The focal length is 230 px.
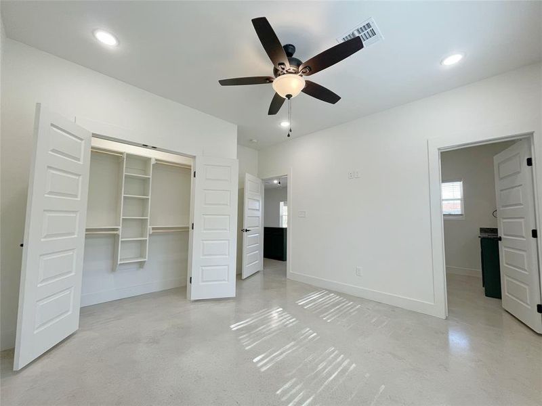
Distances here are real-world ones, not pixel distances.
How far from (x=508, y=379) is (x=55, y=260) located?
150 inches

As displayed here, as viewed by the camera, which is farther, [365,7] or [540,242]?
[540,242]

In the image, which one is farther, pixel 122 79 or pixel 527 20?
pixel 122 79

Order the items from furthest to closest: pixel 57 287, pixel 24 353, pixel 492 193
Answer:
pixel 492 193 → pixel 57 287 → pixel 24 353

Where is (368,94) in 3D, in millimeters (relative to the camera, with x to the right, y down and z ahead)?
(1278, -1429, 2973)

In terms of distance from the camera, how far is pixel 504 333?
237 centimetres

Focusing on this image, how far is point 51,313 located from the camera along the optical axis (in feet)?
6.56

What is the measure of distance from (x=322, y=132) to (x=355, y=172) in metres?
1.04

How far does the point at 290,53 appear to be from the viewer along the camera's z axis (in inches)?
84.3

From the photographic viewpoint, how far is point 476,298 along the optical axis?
11.3 ft

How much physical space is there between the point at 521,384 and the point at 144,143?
14.0ft

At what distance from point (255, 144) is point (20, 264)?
13.1ft

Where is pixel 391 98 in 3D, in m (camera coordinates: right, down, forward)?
(1.63, -1.42, 3.07)

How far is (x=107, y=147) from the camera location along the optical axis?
10.5ft

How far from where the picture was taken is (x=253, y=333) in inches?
92.8

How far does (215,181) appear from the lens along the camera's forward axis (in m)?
3.45

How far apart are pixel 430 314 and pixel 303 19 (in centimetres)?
351

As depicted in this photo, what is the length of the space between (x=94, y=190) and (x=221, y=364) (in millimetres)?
2896

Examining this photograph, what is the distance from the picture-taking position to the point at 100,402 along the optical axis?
57.0 inches

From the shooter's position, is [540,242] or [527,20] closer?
[527,20]

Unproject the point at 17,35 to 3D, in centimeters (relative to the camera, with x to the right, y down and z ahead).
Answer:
(-232, -154, 207)

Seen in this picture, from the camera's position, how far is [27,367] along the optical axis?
5.79 ft

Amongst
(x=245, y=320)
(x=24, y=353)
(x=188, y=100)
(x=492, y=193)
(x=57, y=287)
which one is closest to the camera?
(x=24, y=353)
